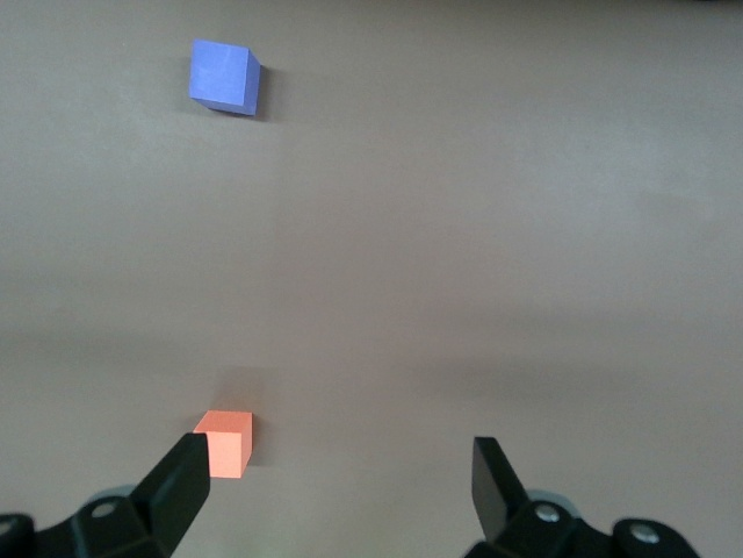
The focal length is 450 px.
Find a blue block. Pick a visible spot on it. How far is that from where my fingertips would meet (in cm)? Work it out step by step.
Where the fingertips would meet: pixel (344, 444), depth ~ 16.4 cm
Blue block: pixel (225, 70), depth ~ 49.4 cm
Ahead = object depth - fingertip depth = 49.4 - 16.4 = 33.0 cm
Right of the fingertips ~ -15.4 cm
Down from the fingertips ~ -29.2 cm
Straight-line distance = sqrt(ahead**2 + right**2 + down**2) = sqrt(33.0**2 + (-15.4)**2 + (-29.2)**2) = 46.7 cm
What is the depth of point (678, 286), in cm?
61.9
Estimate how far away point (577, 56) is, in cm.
55.7
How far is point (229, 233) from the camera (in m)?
0.577
